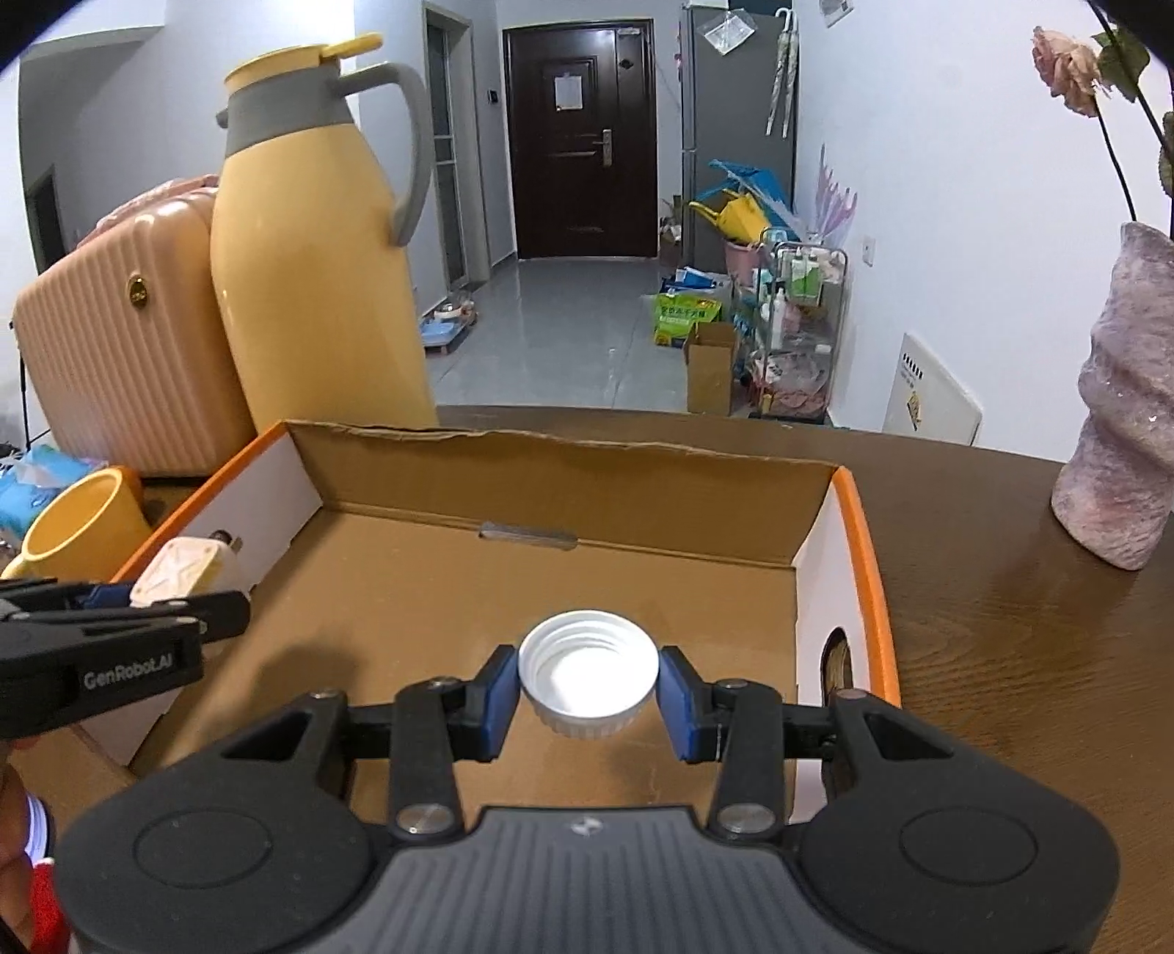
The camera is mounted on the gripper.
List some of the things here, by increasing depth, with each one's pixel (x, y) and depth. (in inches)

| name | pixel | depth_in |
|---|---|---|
| yellow thermos jug | [310, 235] | 10.2 |
| open cardboard box | [377, 563] | 11.9 |
| metal storage cart | [795, 329] | 66.8 |
| small brown cardboard box | [710, 350] | 72.4 |
| gray refrigerator | [727, 99] | 76.6 |
| dark brown door | [581, 103] | 128.9 |

